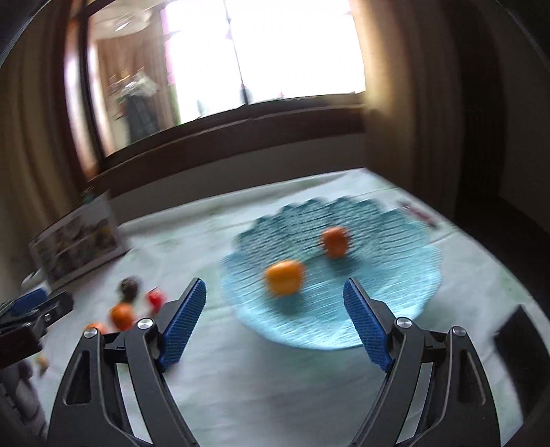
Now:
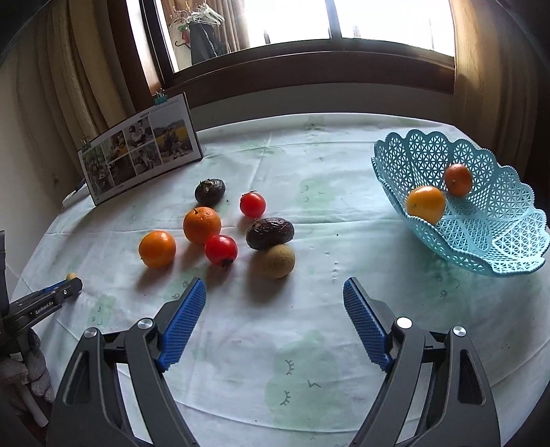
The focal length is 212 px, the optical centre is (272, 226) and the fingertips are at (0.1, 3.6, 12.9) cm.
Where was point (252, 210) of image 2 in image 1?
[154, 304]
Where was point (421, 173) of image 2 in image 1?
[294, 247]
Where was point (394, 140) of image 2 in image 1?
[261, 224]
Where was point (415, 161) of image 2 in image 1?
[286, 237]
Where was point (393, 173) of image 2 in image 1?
[259, 257]
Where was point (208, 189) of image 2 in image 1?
[126, 286]
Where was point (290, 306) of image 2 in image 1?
[180, 377]
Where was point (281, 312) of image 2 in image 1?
[174, 381]
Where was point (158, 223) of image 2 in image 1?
[96, 315]
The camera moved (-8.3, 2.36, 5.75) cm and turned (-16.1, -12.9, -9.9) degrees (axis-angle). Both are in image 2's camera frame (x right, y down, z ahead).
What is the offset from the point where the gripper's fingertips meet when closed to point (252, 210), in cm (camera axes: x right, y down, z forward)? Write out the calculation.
Same point in image 1: (154, 304)
Lens distortion: too large to triangulate
Depth: about 21.8 cm
Right of the camera = (x - centre x) * depth / focal length = (252 - 272) * 21.8 / 212 = -2.1 cm
Down from the camera = (y - centre y) * depth / focal length = (210 - 226) * 21.8 / 212 = -1.6 cm
From the fingertips = (right, down, depth) - fingertips = (-2.1, -1.6, 21.8) - (0.1, 3.6, 12.9) = (-2.2, -5.2, 8.9) cm
Between the fingers? no
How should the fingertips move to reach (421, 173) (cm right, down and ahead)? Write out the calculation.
Same point in image 1: (294, 247)
Lens distortion: too large to triangulate
Depth: about 20.7 cm
Right of the camera: about 18.3 cm
Down from the camera: about -6.4 cm
From the fingertips = (right, down, depth) - fingertips = (18.3, -6.4, 20.7) - (0.1, 3.6, 12.9) = (18.2, -10.0, 7.8) cm
Between the fingers? no
